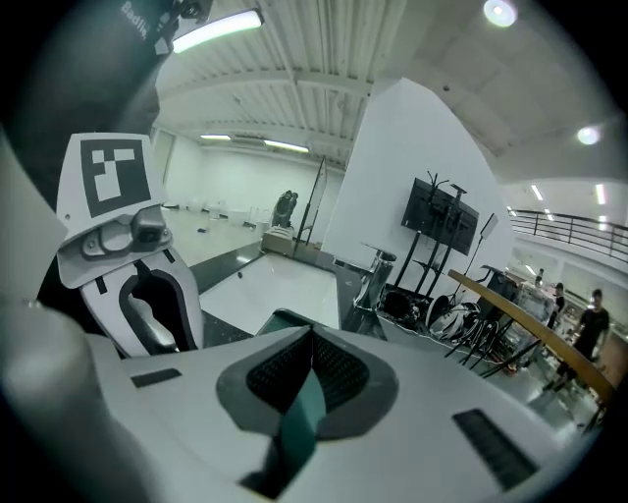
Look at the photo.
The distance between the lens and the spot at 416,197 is one hundred sixty-one centimetres.
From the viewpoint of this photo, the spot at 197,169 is three hundred seventy-four centimetres away.
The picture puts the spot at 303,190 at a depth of four hundred fourteen centimetres.
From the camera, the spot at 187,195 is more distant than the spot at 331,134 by one hundred fourteen centimetres.
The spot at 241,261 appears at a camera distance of forty-five centimetres.
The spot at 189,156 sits three hundred twenty-eight centimetres from the camera.
